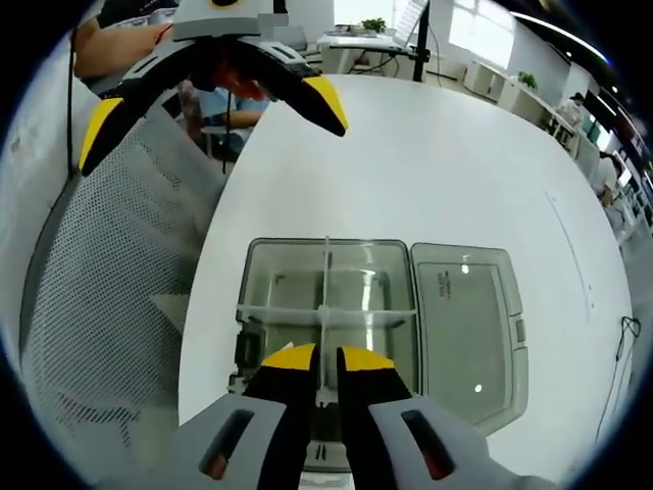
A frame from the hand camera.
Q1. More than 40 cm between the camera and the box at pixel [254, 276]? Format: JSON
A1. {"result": false}

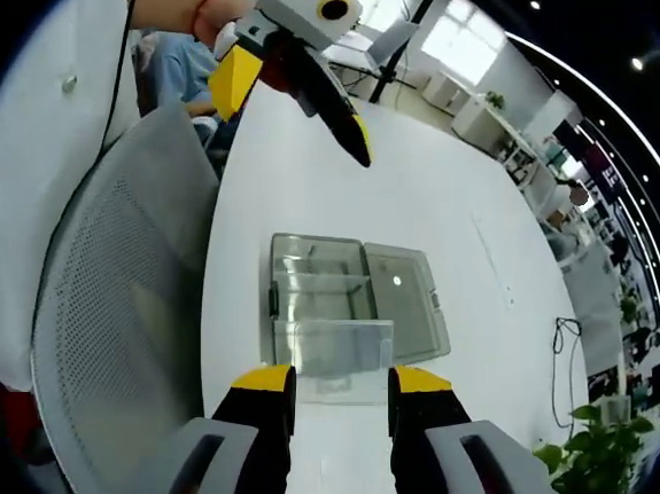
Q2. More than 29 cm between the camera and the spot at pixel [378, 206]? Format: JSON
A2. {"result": true}

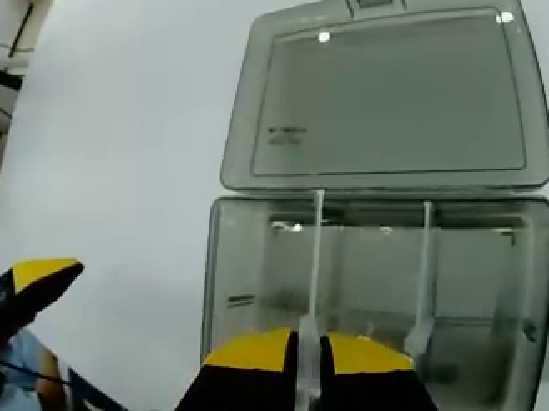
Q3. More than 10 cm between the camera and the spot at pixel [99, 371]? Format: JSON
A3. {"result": true}

